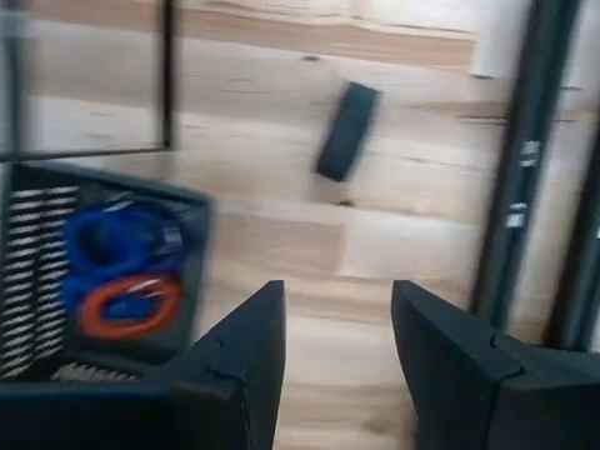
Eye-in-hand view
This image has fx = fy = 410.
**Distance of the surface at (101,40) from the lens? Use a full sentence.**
In camera coordinates, the surface at (101,40) has a depth of 244 mm.

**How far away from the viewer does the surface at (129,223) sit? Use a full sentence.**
From where the picture was taken, the surface at (129,223) is about 245 mm away.

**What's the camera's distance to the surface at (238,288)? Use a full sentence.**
The depth of the surface at (238,288) is 273 mm.

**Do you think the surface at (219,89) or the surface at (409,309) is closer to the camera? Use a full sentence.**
Of the surface at (219,89) and the surface at (409,309), the shallower in depth is the surface at (409,309).

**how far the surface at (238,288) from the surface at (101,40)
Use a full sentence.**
The Euclidean distance from the surface at (238,288) to the surface at (101,40) measures 174 mm.

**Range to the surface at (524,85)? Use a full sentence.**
The estimated depth of the surface at (524,85) from the camera is 231 mm.

